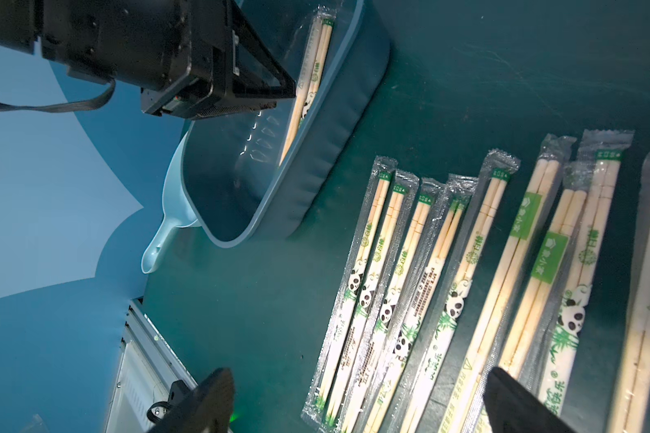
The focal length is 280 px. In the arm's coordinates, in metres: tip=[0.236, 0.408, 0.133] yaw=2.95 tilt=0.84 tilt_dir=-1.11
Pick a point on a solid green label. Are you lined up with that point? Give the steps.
Solid green label: pixel (554, 244)
Spot straight below the gripper: (450, 341)
Error right in the picture ≈ 0.064 m
Error up in the picture ≈ 0.058 m
Picture right, in the arm's axes = (cos(yaw), sin(yaw)) = (cos(2.95), sin(2.95)) = (-0.982, 0.190)
Picture up, in the arm's axes = (-sin(yaw), cos(yaw)) = (-0.190, -0.982)
Move = error right × picture right + error up × picture up = 0.064 × (-0.982, 0.190) + 0.058 × (-0.190, -0.982) = (-0.074, -0.045) m
Goal = tip + move = (0.236, 0.408) + (-0.074, -0.045) = (0.162, 0.363) m
Length of the move = √((-0.074)² + (-0.045)²) = 0.087 m
Lined up (within 0.02 m)? 0.087 ≥ 0.02, so no
